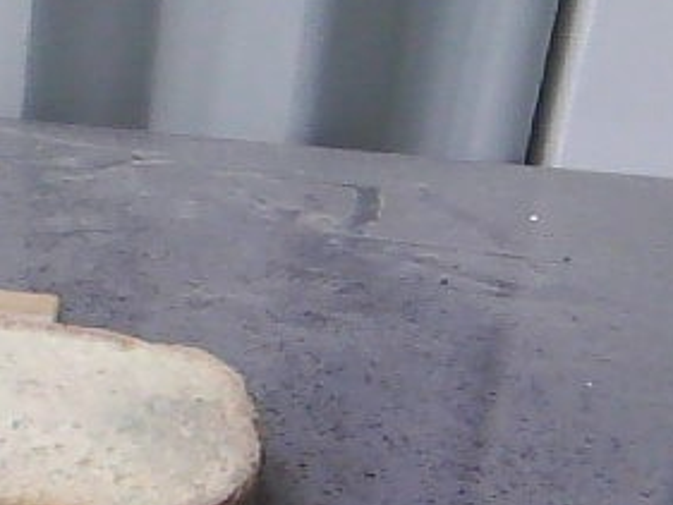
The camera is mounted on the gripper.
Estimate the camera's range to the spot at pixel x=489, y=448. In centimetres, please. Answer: The camera is 38.2 centimetres from the spot at pixel x=489, y=448.
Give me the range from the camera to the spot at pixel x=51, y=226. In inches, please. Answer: 21.0 inches.
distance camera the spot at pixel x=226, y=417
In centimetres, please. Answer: The camera is 30.6 centimetres from the spot at pixel x=226, y=417.
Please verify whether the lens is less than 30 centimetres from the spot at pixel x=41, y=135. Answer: no
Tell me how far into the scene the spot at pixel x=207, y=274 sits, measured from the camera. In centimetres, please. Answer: 50.3 centimetres, roughly.
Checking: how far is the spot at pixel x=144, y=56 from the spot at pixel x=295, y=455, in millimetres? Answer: Close to 447 millimetres.
